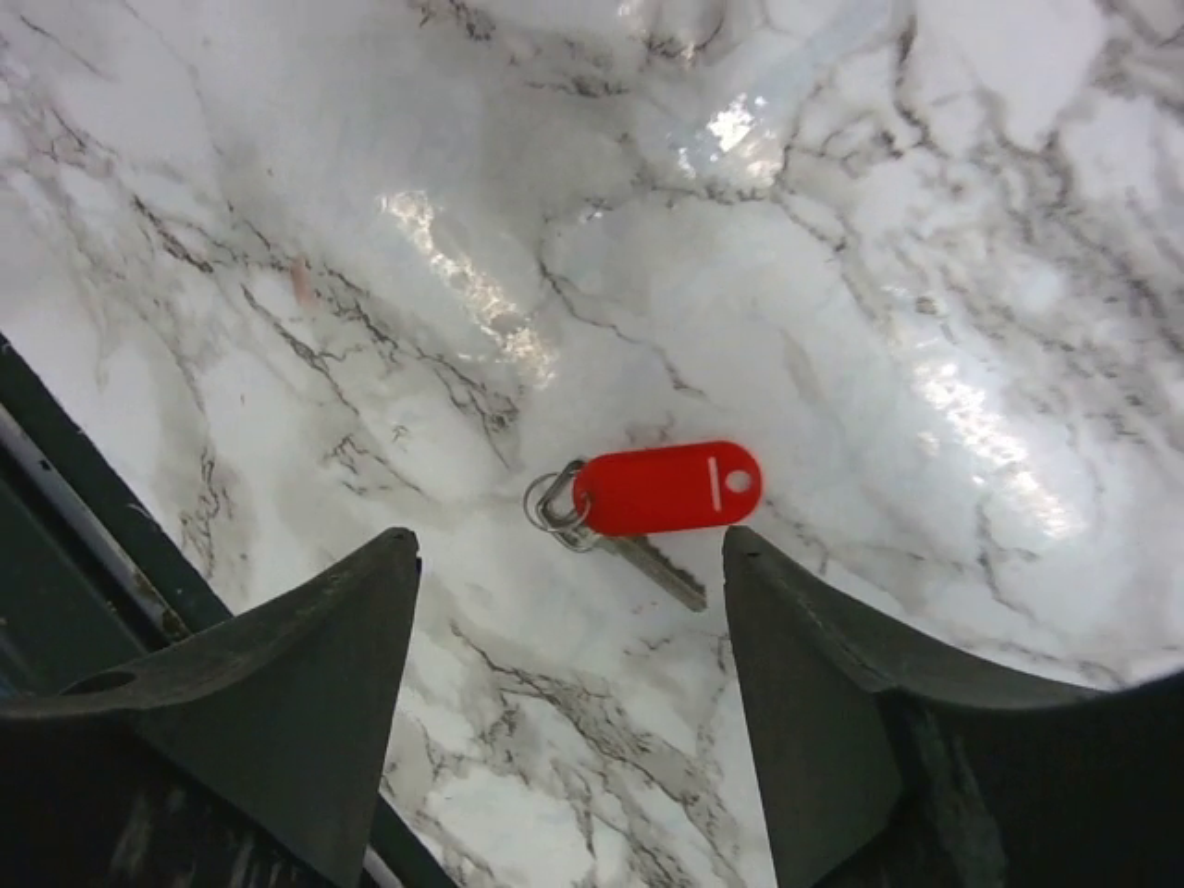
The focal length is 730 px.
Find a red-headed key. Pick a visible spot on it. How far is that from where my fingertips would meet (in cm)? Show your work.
Where the fingertips would meet: pixel (567, 544), depth ~ 14.9 cm
Red-headed key: pixel (692, 485), depth ~ 18.7 cm
Forward = object depth - fingertip depth = 18.7 - 14.9 = 3.8 cm
Right of the fingertips ~ 3.1 cm
Down from the fingertips ~ -1.0 cm
Distance = sqrt(forward**2 + right**2 + down**2) = sqrt(3.8**2 + 3.1**2 + (-1.0)**2) = 5.0 cm
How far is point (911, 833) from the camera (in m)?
0.064
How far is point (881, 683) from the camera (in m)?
0.071
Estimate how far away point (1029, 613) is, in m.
0.179
